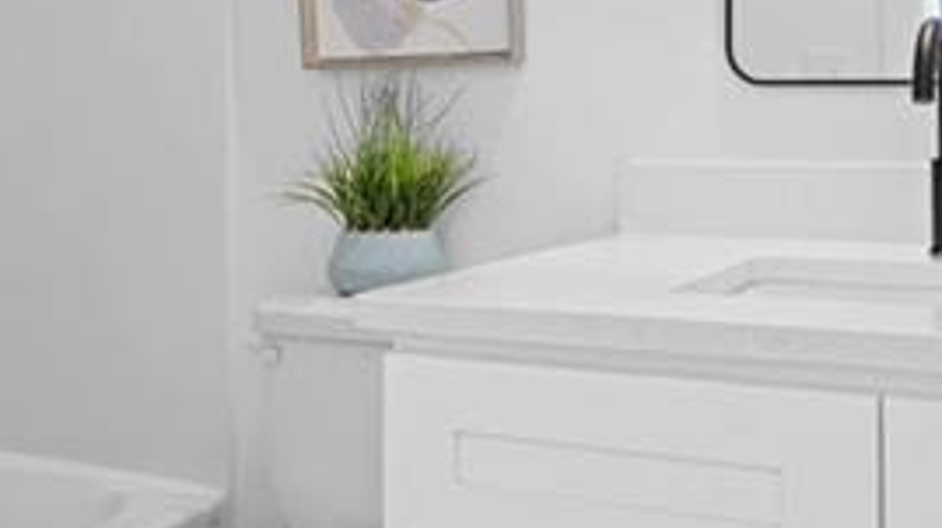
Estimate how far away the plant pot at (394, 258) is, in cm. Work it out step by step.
Endpoints: (329, 264), (445, 261)
Physical size ≈ 16.4 cm
Apparent size = √((445 − 329)² + (264 − 261)²) = 116 px
Focal length ≈ 1360 px
Distance from the camera = focal length × physical size / apparent size = 1360 × 16.4 / 116 = 192.3 cm
